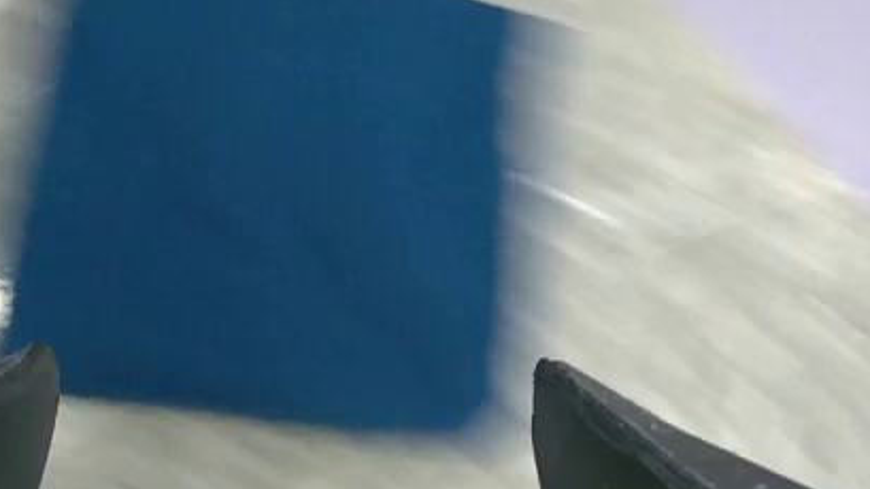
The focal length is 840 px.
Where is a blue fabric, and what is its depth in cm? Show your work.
Position in the image: (264, 217)
Edge pixels: (52, 125), (498, 205)
Size in pixels = √((498 − 52)² + (205 − 125)²) = 453 px
Physical size ≈ 22.5 cm
Distance from the camera = focal length × physical size ÷ size in pixels = 840 × 22.5 ÷ 453 = 41.7 cm
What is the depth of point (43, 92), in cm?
34.9
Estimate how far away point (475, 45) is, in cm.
45.1
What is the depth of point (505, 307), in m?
0.432
